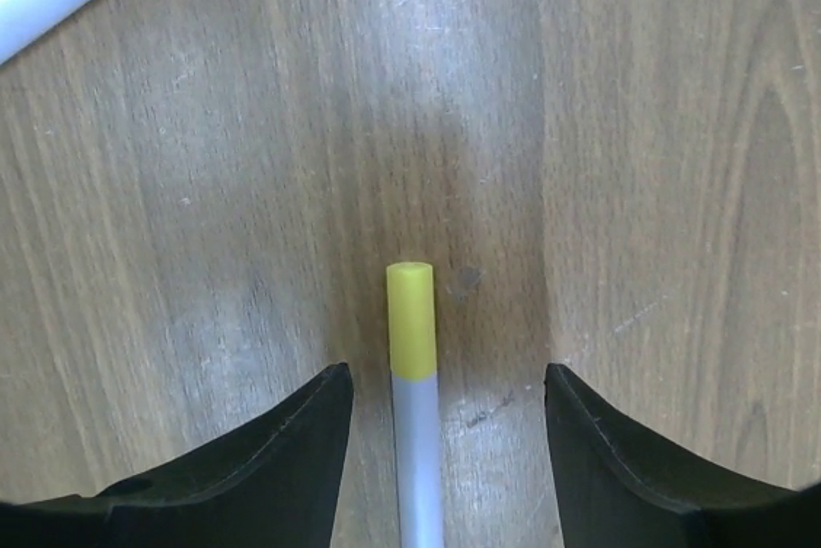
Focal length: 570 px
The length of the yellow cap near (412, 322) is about 1.3 in.
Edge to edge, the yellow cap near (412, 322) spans 0.5 in.
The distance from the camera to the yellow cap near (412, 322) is 6.0 in.
